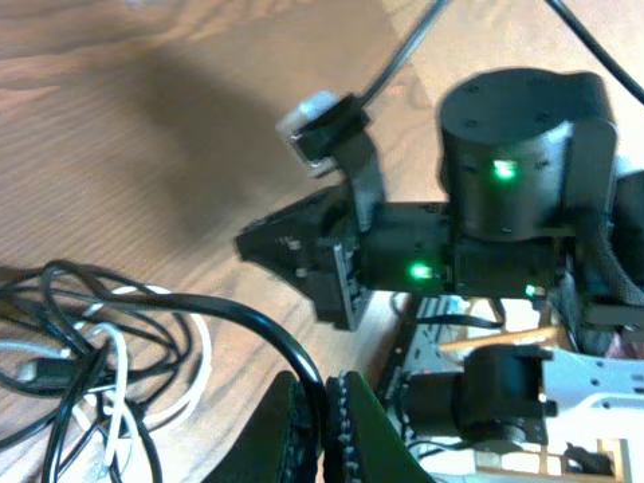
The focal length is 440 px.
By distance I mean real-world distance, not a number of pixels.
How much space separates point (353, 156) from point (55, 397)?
213 mm

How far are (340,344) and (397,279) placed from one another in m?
0.209

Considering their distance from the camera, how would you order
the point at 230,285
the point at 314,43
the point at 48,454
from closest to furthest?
the point at 48,454 < the point at 230,285 < the point at 314,43

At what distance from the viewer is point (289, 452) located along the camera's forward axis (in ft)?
0.218

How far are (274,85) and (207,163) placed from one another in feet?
0.489

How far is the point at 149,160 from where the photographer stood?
32.8 centimetres

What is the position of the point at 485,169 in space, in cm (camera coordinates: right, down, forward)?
(6.7, -3.0, 18.0)

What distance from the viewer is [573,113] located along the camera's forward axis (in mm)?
169

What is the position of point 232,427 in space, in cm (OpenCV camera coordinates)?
(-6.7, 13.9, 32.4)

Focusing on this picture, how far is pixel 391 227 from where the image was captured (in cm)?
24.9

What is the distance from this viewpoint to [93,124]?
30.0cm

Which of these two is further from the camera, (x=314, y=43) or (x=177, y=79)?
(x=314, y=43)

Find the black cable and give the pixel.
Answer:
(231, 315)

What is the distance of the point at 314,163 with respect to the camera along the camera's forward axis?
0.243 metres

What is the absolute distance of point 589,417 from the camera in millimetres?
336

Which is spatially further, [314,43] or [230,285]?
[314,43]

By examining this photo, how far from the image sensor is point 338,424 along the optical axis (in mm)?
78

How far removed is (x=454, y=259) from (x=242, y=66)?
0.313m
